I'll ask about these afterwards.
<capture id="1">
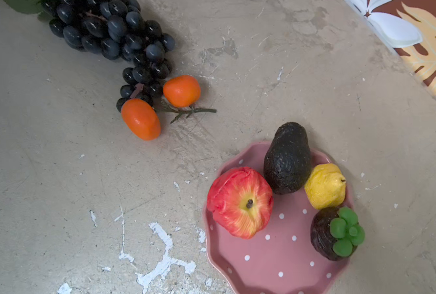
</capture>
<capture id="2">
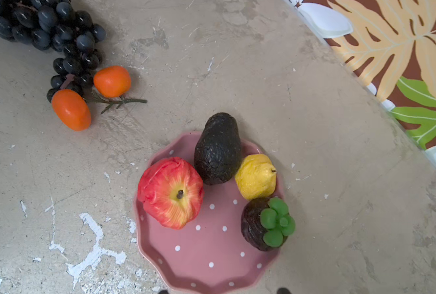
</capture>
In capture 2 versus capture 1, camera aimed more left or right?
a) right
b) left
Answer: a)
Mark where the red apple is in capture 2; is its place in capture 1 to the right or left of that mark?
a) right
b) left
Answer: a)
